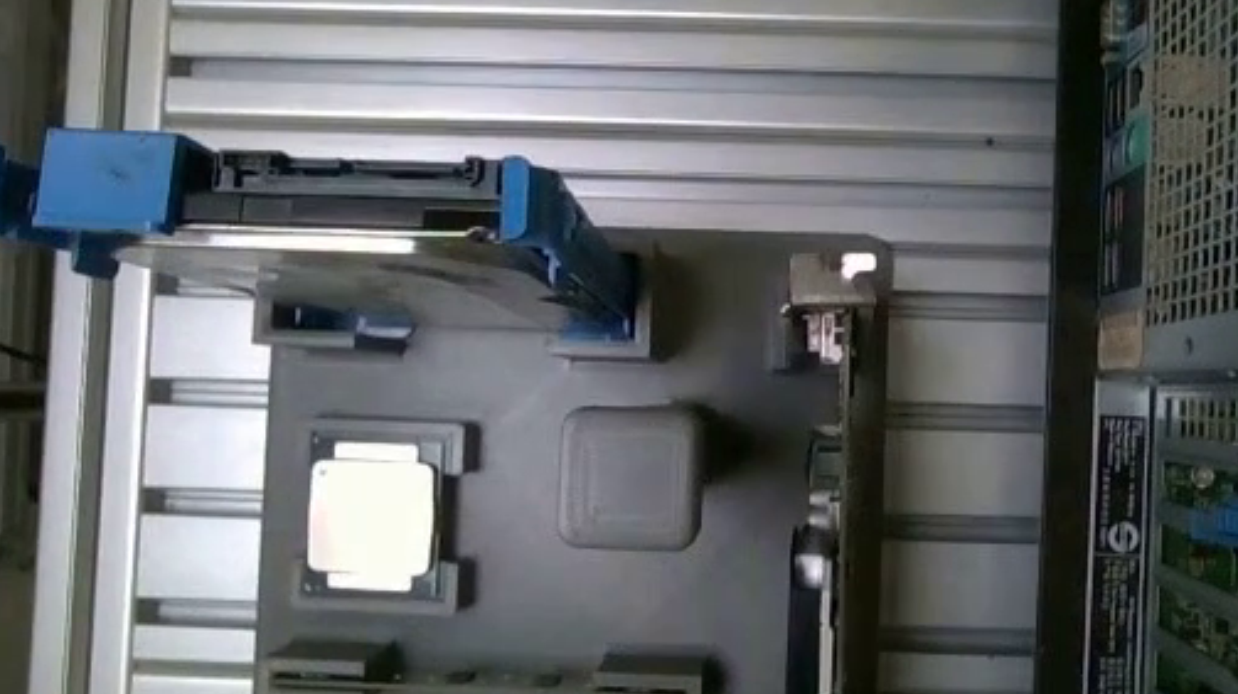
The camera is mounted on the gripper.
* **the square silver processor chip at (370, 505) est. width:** 4.3 cm
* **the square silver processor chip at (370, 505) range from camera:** 32.6 cm
